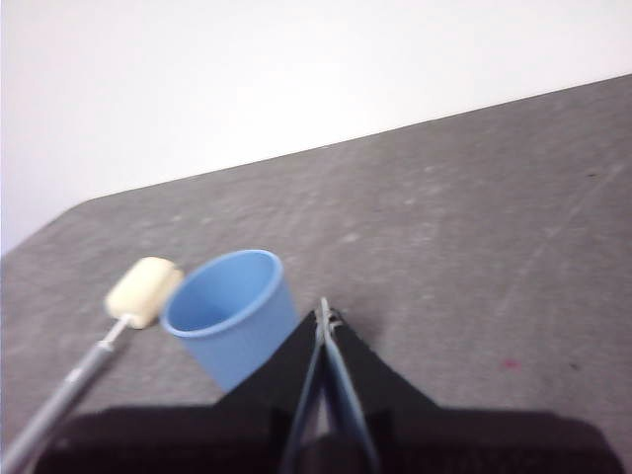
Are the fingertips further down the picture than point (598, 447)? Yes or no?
No.
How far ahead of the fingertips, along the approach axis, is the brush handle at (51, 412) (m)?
Approximately 0.192 metres.
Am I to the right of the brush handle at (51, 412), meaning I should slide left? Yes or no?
yes
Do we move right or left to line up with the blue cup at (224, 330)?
That's left.
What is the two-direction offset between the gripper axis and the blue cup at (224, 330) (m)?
To center the blue cup at (224, 330) on the tool axis, the gripper moves 0.056 metres left and 0.070 metres down.
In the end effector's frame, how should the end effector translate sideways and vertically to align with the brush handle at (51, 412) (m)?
The gripper should go 0.237 metres left and 0.212 metres down.
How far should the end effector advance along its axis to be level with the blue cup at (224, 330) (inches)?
Looks like 4.0 inches.
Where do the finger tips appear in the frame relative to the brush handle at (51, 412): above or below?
In the frame, the finger tips are above the brush handle at (51, 412).
